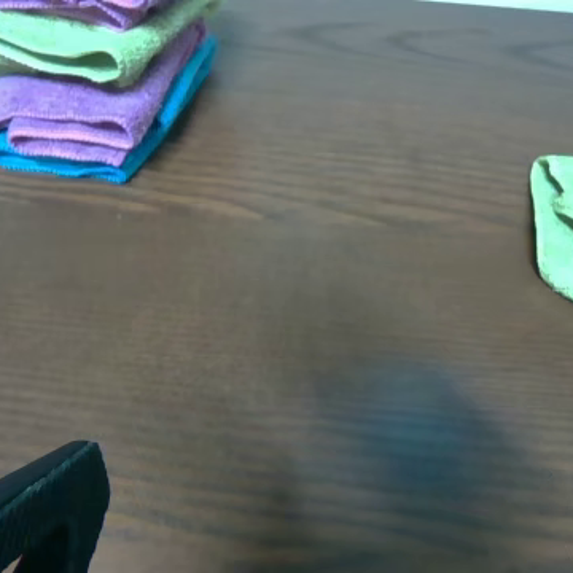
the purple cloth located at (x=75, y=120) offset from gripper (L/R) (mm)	155 left
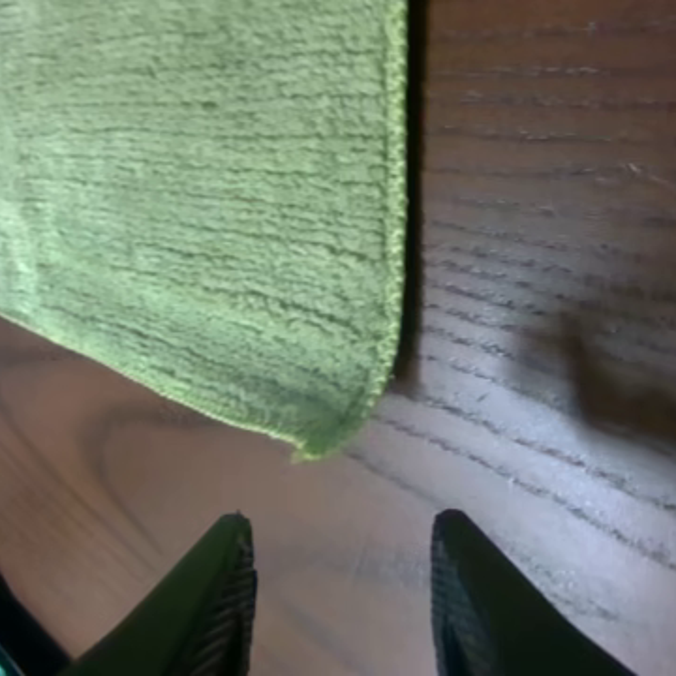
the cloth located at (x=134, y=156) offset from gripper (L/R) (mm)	54 left
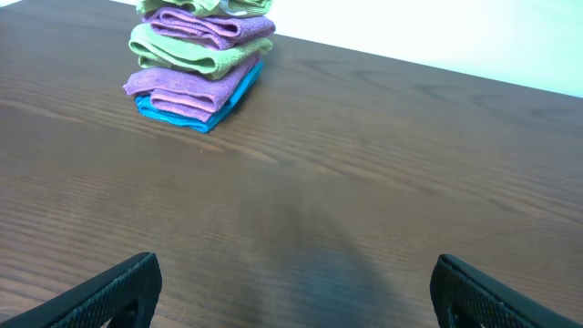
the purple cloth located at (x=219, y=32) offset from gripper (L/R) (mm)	79 left
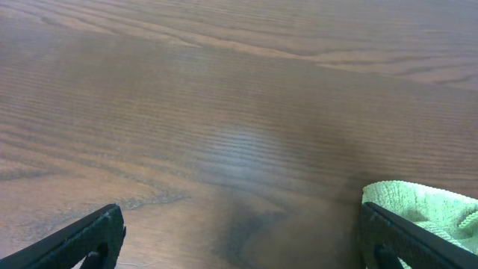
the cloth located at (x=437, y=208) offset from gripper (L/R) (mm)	155 right
